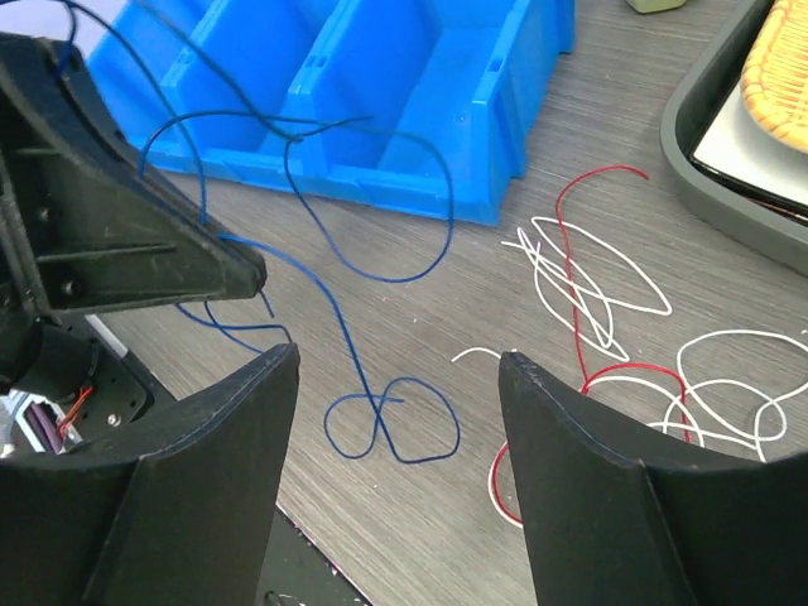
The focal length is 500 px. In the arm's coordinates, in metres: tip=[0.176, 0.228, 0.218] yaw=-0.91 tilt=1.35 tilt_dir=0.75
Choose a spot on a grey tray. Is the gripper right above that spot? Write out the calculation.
Grey tray: at (755, 226)
Going straight down, the gripper lands at: (513, 461)
Gap right in the image ~ 0.154 m
Gap up in the image ~ 0.112 m
Image right, in the arm's axes = (cos(yaw), sin(yaw)) = (cos(-0.91), sin(-0.91)) = (0.614, -0.790)
Image up, in the arm's axes = (-sin(yaw), cos(yaw)) = (0.790, 0.614)
Move = gap right * image right + gap up * image up = 0.154 * (0.614, -0.790) + 0.112 * (0.790, 0.614) = (0.183, -0.053) m
New position = tip + move = (0.176, 0.228) + (0.183, -0.053) = (0.359, 0.175) m
Distance to move = sqrt(0.183**2 + (-0.053)**2) = 0.191 m
Lined up (within 0.02 m)? 0.191 >= 0.02, so no
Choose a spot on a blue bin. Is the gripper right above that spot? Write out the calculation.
Blue bin: at (452, 72)
Going straight down, the gripper lands at: (513, 461)
Gap right in the image ~ -0.024 m
Gap up in the image ~ 0.357 m
Image right, in the arm's axes = (cos(yaw), sin(yaw)) = (cos(-0.91), sin(-0.91)) = (0.614, -0.790)
Image up, in the arm's axes = (-sin(yaw), cos(yaw)) = (0.790, 0.614)
Move = gap right * image right + gap up * image up = -0.024 * (0.614, -0.790) + 0.357 * (0.790, 0.614) = (0.267, 0.238) m
New position = tip + move = (0.176, 0.228) + (0.267, 0.238) = (0.443, 0.466) m
Distance to move = sqrt(0.267**2 + 0.238**2) = 0.358 m
Lined up (within 0.02 m)? 0.358 >= 0.02, so no
